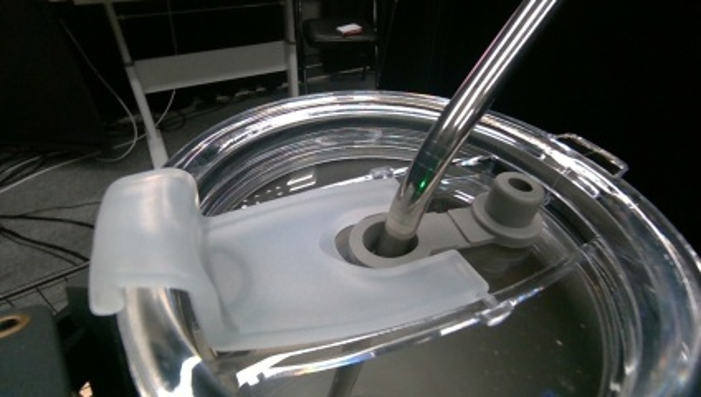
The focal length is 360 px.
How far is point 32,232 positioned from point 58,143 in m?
0.42

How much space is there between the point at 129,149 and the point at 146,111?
24.6 centimetres

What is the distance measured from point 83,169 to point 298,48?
3.833 feet

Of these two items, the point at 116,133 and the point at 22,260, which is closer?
the point at 22,260

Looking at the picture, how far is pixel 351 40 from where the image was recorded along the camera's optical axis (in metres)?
1.84

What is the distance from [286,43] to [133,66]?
70.0 centimetres

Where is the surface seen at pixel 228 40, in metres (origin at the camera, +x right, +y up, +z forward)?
(-0.575, 0.755, 1.709)

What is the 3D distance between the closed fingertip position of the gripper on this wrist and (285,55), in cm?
190.3

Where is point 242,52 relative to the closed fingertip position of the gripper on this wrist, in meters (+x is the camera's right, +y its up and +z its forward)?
(-0.528, 0.714, 1.617)

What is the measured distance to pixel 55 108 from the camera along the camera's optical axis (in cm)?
139.5

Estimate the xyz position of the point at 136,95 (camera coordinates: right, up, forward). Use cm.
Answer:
(-94.4, 45.7, 157.9)

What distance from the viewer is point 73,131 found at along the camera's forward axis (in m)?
1.46

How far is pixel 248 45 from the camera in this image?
1.76 meters

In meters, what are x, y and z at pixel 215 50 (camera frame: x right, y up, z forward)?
(-0.625, 0.692, 1.672)

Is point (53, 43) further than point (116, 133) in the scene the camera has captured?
No

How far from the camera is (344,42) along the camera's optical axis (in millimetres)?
1841

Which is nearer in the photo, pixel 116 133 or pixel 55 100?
pixel 55 100

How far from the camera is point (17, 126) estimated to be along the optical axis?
1469 mm

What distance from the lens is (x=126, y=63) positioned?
150.3cm

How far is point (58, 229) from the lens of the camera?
4.311 ft

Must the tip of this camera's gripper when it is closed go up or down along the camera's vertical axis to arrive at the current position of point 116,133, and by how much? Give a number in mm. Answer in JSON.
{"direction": "up", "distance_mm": 335}

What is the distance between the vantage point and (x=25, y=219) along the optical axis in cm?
134.1

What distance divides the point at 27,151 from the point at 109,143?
56.9 cm

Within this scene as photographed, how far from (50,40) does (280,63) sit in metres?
0.93
